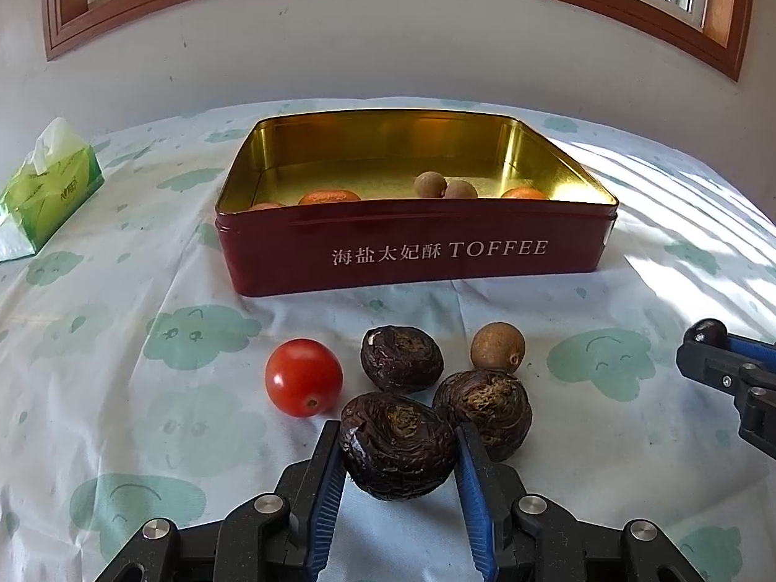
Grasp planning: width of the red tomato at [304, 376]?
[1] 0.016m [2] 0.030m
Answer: 2
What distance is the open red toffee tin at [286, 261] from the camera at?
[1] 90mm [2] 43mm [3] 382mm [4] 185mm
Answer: 4
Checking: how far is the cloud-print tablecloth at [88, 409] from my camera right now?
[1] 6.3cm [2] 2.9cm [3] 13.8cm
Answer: 3
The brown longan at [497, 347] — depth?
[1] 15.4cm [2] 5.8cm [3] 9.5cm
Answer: 1
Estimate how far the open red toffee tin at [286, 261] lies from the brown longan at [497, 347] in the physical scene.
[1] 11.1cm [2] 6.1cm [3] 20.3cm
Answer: 1
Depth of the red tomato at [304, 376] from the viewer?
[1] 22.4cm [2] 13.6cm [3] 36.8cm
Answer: 2
